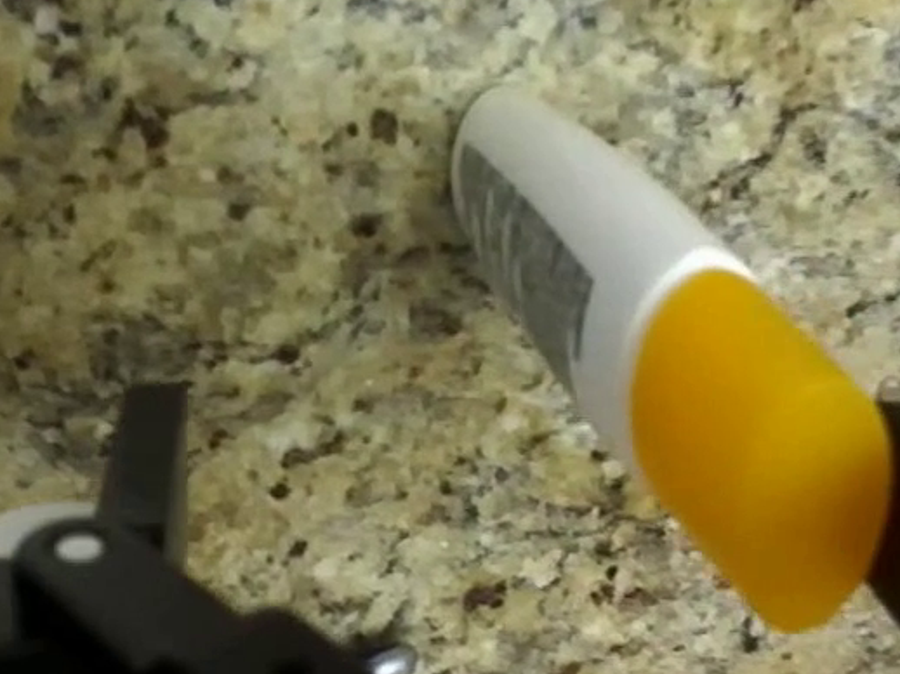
Operator: teleop here, will the small bottle fit between the pads at 10 mm open? Return JSON.
Robot: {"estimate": false}
Operator: What's the z-distance of the small bottle from the camera? (in mm) Return JSON.
Robot: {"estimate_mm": 161}
